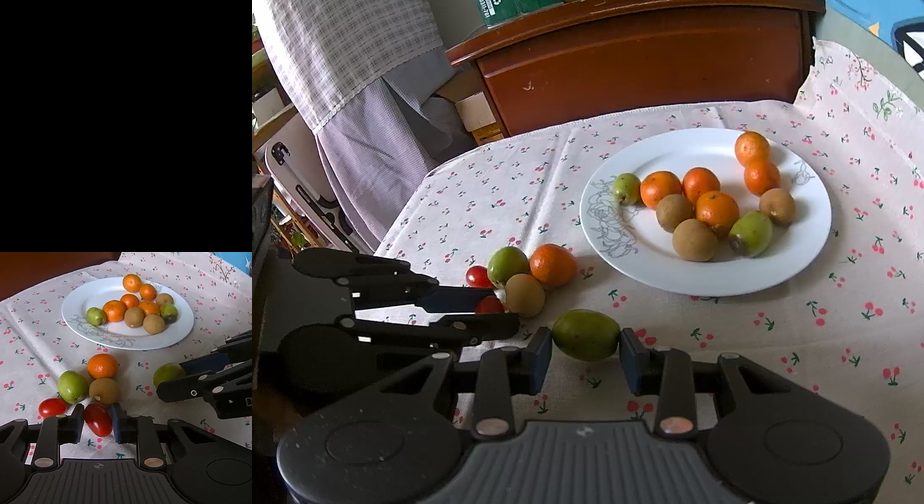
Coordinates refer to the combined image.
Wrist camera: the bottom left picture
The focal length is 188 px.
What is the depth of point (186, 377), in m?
0.14
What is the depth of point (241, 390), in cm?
8.0
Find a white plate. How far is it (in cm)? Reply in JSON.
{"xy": [179, 336], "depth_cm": 23.0}
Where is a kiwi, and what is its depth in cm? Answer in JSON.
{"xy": [104, 391], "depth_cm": 16.9}
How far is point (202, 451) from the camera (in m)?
0.06
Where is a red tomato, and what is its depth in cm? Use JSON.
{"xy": [98, 420], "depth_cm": 14.4}
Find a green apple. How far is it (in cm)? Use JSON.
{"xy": [73, 387], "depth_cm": 17.1}
